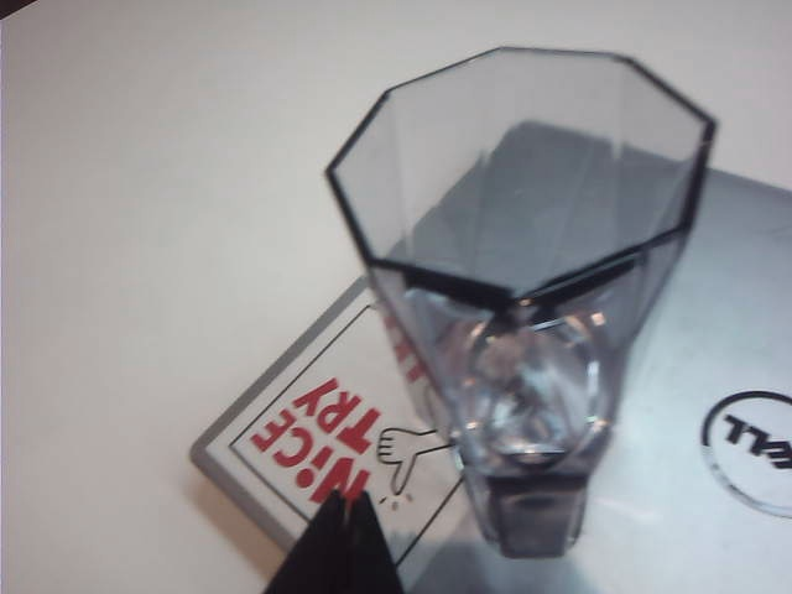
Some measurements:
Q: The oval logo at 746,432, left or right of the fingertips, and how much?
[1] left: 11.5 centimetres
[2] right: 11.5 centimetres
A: [2] right: 11.5 centimetres
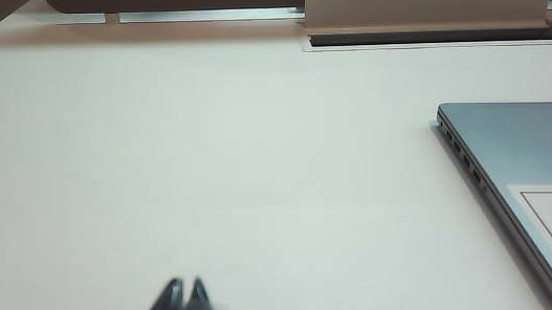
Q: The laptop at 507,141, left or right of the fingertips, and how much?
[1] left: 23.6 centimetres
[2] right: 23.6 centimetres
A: [2] right: 23.6 centimetres
